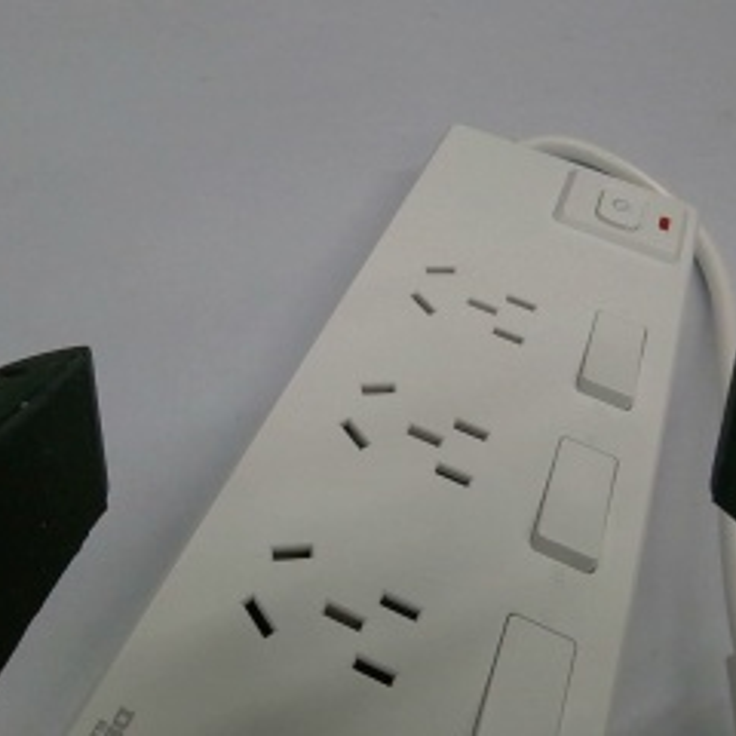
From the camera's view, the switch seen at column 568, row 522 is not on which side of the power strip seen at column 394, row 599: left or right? left
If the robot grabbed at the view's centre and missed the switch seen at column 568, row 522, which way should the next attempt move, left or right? right
